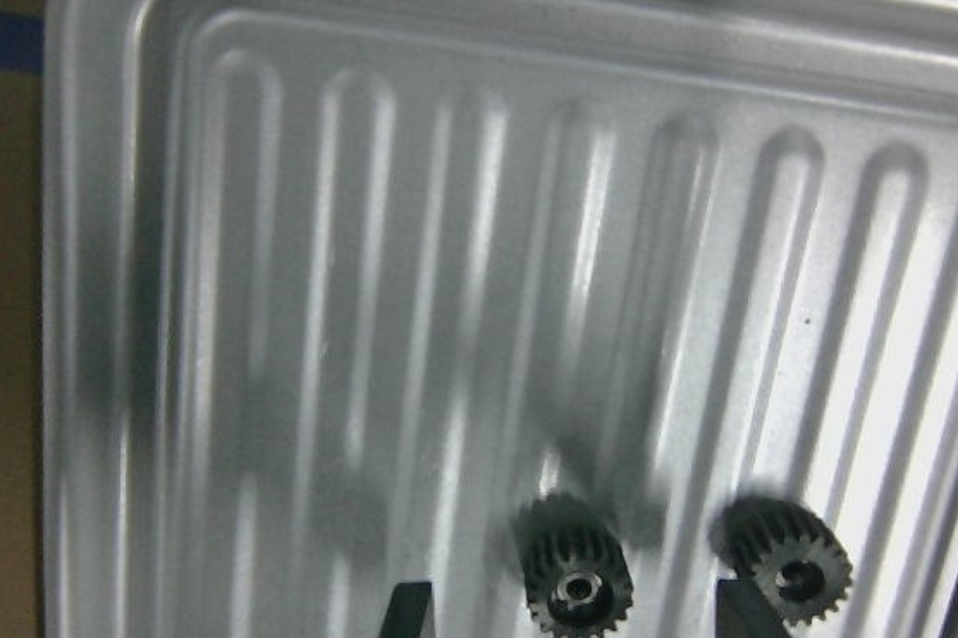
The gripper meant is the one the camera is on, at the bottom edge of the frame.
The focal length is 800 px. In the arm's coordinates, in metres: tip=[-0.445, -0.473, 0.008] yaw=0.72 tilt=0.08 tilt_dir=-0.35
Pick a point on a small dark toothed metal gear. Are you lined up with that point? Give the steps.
Small dark toothed metal gear: at (575, 590)
Where the gripper would land: (573, 623)
Gap right in the image ≈ 0.001 m
Gap up in the image ≈ 0.004 m
Image right, in the arm's axes = (cos(yaw), sin(yaw)) = (cos(0.72), sin(0.72)) = (0.752, 0.659)
Image up, in the arm's axes = (-sin(yaw), cos(yaw)) = (-0.659, 0.752)
Move = gap right · image right + gap up · image up = 0.001 · (0.752, 0.659) + 0.004 · (-0.659, 0.752) = (-0.002, 0.004) m
Target = tip + move = (-0.445, -0.473) + (-0.002, 0.004) = (-0.447, -0.469) m
Length of the move = √((-0.002)² + 0.004²) = 0.004 m
Lined up (within 0.02 m)? 0.004 < 0.02, so yes
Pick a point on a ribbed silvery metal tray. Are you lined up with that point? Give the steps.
Ribbed silvery metal tray: at (135, 355)
Where the gripper would land: (573, 623)
Gap right in the image ≈ -0.084 m
Gap up in the image ≈ 0.056 m
Image right, in the arm's axes = (cos(yaw), sin(yaw)) = (cos(0.72), sin(0.72)) = (0.752, 0.659)
Image up, in the arm's axes = (-sin(yaw), cos(yaw)) = (-0.659, 0.752)
Move = gap right · image right + gap up · image up = -0.084 · (0.752, 0.659) + 0.056 · (-0.659, 0.752) = (-0.100, -0.013) m
Target = tip + move = (-0.445, -0.473) + (-0.100, -0.013) = (-0.545, -0.486) m
Length of the move = √((-0.100)² + (-0.013)²) = 0.101 m
Lined up (within 0.02 m)? 0.101 ≥ 0.02, so no
